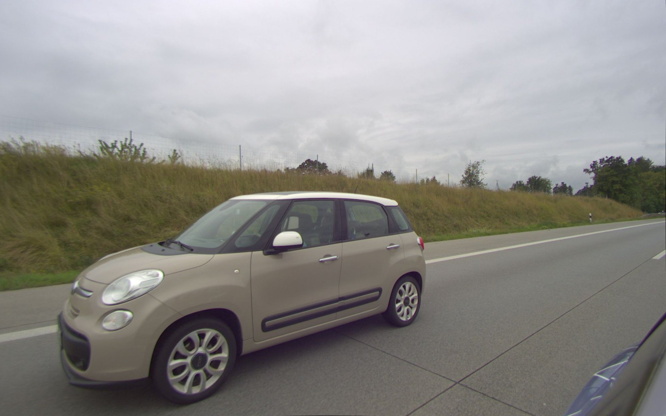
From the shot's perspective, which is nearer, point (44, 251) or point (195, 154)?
point (44, 251)

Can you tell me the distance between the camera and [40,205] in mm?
10520

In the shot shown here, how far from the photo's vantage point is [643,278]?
23.2ft

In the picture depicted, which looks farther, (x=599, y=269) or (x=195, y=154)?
(x=195, y=154)

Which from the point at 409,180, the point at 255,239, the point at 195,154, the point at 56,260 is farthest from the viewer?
the point at 409,180

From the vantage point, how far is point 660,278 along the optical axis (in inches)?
279

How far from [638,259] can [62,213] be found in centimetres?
1702

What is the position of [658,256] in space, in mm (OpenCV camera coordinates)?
(9991, 1514, 10422)

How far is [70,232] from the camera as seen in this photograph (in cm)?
1004

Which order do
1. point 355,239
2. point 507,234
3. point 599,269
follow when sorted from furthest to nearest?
point 507,234 → point 599,269 → point 355,239

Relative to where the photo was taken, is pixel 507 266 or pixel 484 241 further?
pixel 484 241

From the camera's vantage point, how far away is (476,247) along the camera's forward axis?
482 inches

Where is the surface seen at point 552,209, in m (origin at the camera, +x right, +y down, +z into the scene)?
(25.57, 0.62, 39.31)

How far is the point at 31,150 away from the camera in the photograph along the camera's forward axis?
38.9ft

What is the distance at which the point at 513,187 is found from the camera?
39.2 m

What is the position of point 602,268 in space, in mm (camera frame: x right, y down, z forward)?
(6546, 1479, 8235)

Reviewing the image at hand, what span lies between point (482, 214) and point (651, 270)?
20285mm

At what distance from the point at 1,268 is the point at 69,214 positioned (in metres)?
2.51

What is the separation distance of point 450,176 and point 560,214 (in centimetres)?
1821

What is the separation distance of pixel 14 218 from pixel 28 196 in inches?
42.6

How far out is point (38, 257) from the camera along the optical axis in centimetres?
903

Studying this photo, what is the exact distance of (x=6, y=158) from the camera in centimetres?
1117

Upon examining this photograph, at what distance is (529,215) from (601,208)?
30.8 meters
